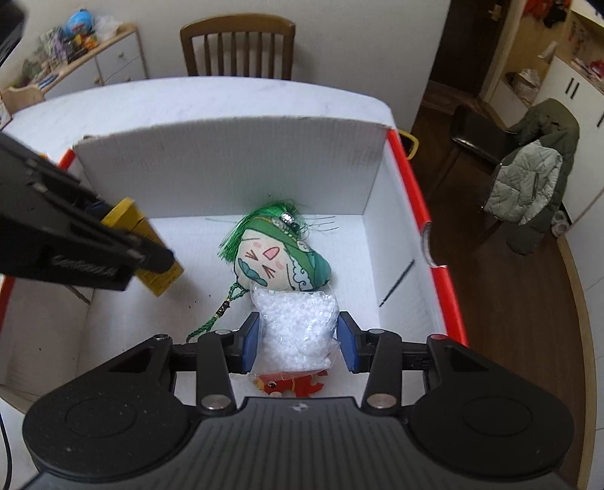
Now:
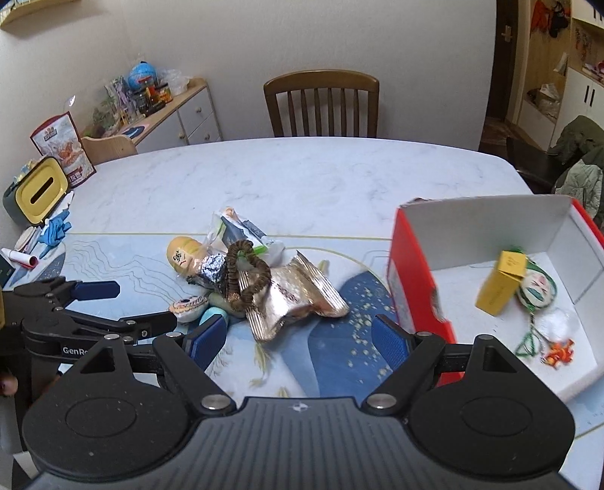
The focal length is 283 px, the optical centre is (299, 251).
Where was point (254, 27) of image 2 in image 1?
out of view
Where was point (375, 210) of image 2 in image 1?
hidden
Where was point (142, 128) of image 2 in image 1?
[56, 76]
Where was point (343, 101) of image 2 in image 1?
[260, 45]
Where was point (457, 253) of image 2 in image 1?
[177, 200]
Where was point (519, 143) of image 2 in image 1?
[472, 114]
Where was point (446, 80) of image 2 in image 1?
[385, 32]
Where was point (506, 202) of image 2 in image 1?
[213, 130]
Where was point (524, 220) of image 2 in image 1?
[275, 158]
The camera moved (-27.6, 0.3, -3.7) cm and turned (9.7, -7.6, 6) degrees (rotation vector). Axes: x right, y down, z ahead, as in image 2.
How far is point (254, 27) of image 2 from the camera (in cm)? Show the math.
In image 1: out of view, so can't triangulate
Depth: about 88.1 cm
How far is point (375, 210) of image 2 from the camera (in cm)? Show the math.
In image 1: hidden, so can't triangulate
Depth: about 40.8 cm
